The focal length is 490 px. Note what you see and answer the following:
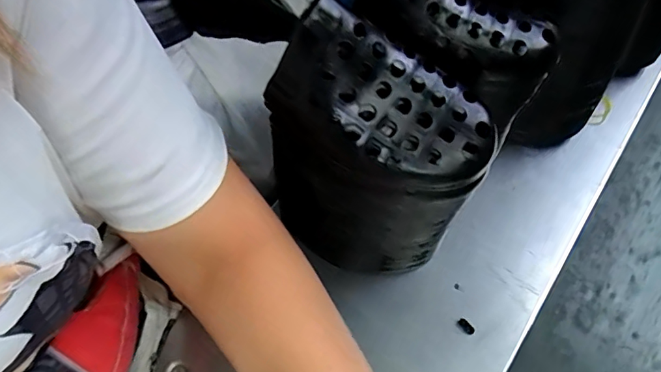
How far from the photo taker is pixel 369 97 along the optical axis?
0.266 meters

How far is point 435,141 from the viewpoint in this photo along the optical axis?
0.861ft

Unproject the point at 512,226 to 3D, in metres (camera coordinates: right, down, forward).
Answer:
(0.160, 0.035, 0.418)

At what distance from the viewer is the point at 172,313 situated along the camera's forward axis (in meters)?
0.404

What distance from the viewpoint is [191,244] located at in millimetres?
271

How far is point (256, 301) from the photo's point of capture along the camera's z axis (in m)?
0.263

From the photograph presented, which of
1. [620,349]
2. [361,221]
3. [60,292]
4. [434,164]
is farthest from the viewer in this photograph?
[620,349]

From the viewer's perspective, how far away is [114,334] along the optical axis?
1.035ft

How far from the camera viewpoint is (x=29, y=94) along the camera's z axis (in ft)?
0.617

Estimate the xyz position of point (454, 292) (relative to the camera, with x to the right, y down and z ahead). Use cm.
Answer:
(10.2, 8.8, 39.4)

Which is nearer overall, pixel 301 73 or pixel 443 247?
pixel 301 73

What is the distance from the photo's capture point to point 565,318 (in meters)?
0.396

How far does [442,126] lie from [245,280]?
0.136m

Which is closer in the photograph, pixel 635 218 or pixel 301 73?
pixel 301 73

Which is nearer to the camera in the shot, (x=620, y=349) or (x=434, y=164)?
(x=434, y=164)

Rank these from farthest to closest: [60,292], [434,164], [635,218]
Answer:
[635,218] > [434,164] > [60,292]

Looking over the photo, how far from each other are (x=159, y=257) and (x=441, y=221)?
175 mm

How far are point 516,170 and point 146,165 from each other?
333mm

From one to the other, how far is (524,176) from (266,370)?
0.298 metres

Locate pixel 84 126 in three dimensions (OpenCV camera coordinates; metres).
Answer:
(-0.102, -0.025, 0.210)

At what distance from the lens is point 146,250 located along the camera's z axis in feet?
0.928

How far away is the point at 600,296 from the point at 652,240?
78 millimetres

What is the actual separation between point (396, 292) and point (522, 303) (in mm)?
102
